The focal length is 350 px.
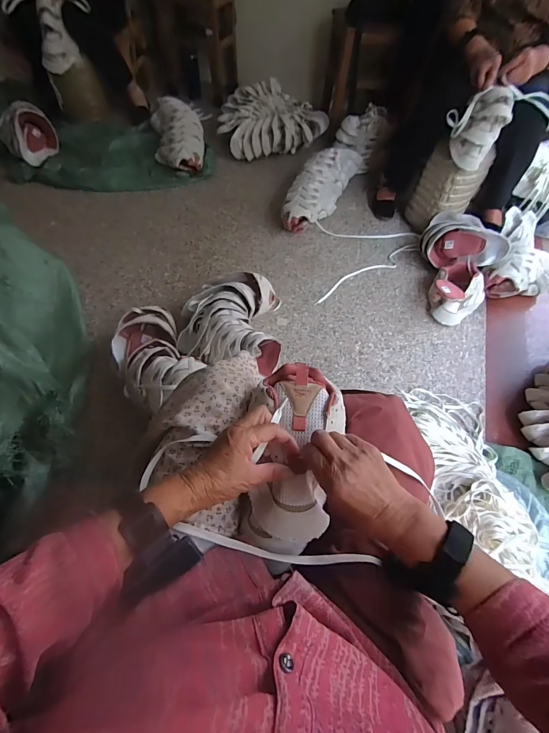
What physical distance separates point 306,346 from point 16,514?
2.616ft

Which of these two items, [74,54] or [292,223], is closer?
[292,223]

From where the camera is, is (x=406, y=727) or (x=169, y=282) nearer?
(x=406, y=727)

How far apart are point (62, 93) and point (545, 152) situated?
7.136 ft

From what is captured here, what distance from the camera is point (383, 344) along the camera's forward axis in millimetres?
1078

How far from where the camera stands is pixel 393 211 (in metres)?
1.470

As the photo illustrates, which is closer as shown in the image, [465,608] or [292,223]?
[465,608]

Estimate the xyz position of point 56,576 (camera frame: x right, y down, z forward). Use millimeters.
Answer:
(-175, 170, 281)

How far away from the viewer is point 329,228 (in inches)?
54.30

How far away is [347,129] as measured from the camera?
5.111ft

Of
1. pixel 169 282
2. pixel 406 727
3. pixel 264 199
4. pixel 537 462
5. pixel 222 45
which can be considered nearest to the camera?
pixel 406 727

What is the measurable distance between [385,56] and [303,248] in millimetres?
934

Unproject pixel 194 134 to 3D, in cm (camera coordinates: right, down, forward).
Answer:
(-35.0, -101.1, 153.3)

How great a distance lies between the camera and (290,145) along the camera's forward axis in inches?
62.66

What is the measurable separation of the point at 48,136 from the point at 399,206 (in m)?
1.529

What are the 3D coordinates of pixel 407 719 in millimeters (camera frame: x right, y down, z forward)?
(96, 255, 250)

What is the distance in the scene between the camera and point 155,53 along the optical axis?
1.869m

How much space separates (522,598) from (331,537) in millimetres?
184

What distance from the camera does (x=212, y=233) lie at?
1.327 m

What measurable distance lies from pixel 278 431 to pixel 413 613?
0.233m

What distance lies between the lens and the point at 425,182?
1310 mm

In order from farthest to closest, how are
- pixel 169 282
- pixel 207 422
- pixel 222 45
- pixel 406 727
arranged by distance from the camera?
pixel 222 45 > pixel 169 282 > pixel 207 422 > pixel 406 727

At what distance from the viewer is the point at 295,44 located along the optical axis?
6.036 feet
